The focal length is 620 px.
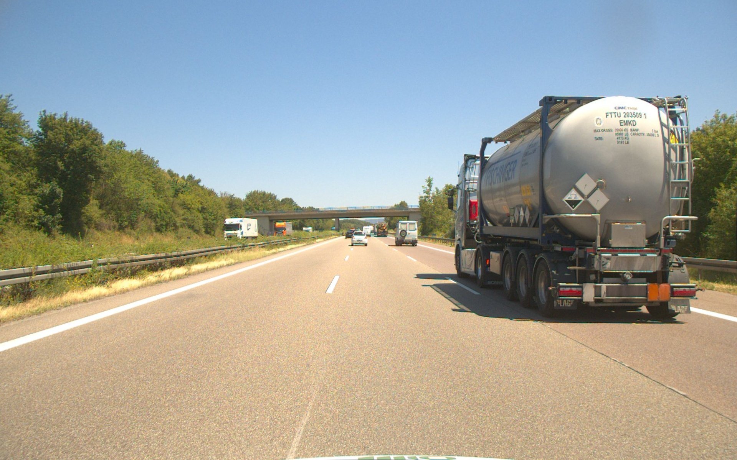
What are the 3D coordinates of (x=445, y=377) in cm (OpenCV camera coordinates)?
(76, 155, 665)

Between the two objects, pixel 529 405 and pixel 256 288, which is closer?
pixel 529 405

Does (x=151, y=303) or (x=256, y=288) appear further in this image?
(x=256, y=288)

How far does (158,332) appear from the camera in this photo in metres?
9.62

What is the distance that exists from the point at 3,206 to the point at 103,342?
4961 centimetres

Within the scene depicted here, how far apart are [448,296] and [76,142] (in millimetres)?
56949

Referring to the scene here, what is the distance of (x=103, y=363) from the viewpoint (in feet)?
23.9

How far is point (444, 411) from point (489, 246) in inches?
576

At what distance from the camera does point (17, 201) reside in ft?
182

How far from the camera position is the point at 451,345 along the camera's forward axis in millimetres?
8542

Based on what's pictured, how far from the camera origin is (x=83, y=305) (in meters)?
13.6

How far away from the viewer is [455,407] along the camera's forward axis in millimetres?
5537

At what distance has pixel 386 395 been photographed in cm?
599

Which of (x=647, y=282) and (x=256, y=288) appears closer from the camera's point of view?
(x=647, y=282)

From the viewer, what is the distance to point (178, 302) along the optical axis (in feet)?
44.9

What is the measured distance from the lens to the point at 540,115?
13.1 meters

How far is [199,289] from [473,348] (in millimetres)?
10465

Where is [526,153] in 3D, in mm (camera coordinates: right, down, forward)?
(3148, -1436, 12809)

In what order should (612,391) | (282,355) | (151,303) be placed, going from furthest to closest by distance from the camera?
(151,303), (282,355), (612,391)

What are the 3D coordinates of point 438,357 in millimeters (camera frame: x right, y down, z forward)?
(804, 1564, 7735)

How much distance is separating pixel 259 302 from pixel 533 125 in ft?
24.4

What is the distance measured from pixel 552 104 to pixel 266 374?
7680 mm

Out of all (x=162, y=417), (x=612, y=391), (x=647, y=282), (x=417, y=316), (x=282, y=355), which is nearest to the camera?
(x=162, y=417)
